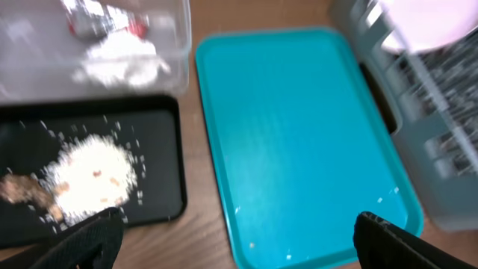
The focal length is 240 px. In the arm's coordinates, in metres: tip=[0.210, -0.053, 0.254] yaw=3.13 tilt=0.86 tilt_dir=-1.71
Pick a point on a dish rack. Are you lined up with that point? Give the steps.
Dish rack: at (426, 85)
Spot straight below the gripper: (210, 231)
Error right in the picture ≈ 0.311 m
Error up in the picture ≈ 0.207 m
Picture right, in the arm's axes = (cos(yaw), sin(yaw)) = (cos(3.13), sin(3.13)) = (-1.000, 0.012)
Picture up, in the arm's axes = (-sin(yaw), cos(yaw)) = (-0.012, -1.000)
Move = error right × picture right + error up × picture up = 0.311 × (-1.000, 0.012) + 0.207 × (-0.012, -1.000) = (-0.313, -0.203) m
Goal = tip + move = (0.210, -0.053) + (-0.313, -0.203) = (-0.103, -0.256) m
Length of the move = √((-0.313)² + (-0.203)²) = 0.373 m
Lined up (within 0.02 m)? 0.373 ≥ 0.02, so no
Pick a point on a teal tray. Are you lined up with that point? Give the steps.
Teal tray: at (309, 168)
Spot straight below the gripper: (210, 231)
Error right in the picture ≈ 0.153 m
Error up in the picture ≈ 0.096 m
Picture right, in the arm's axes = (cos(yaw), sin(yaw)) = (cos(3.13), sin(3.13)) = (-1.000, 0.012)
Picture up, in the arm's axes = (-sin(yaw), cos(yaw)) = (-0.012, -1.000)
Move = error right × picture right + error up × picture up = 0.153 × (-1.000, 0.012) + 0.096 × (-0.012, -1.000) = (-0.154, -0.094) m
Goal = tip + move = (0.210, -0.053) + (-0.154, -0.094) = (0.056, -0.147) m
Length of the move = √((-0.154)² + (-0.094)²) = 0.180 m
Lined up (within 0.02 m)? 0.180 ≥ 0.02, so no
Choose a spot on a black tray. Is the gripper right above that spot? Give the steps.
Black tray: at (145, 114)
Spot straight below the gripper: (210, 231)
Error right in the picture ≈ -0.111 m
Error up in the picture ≈ 0.171 m
Picture right, in the arm's axes = (cos(yaw), sin(yaw)) = (cos(3.13), sin(3.13)) = (-1.000, 0.012)
Picture up, in the arm's axes = (-sin(yaw), cos(yaw)) = (-0.012, -1.000)
Move = error right × picture right + error up × picture up = -0.111 × (-1.000, 0.012) + 0.171 × (-0.012, -1.000) = (0.109, -0.172) m
Goal = tip + move = (0.210, -0.053) + (0.109, -0.172) = (0.319, -0.225) m
Length of the move = √(0.109² + (-0.172)²) = 0.204 m
Lined up (within 0.02 m)? 0.204 ≥ 0.02, so no
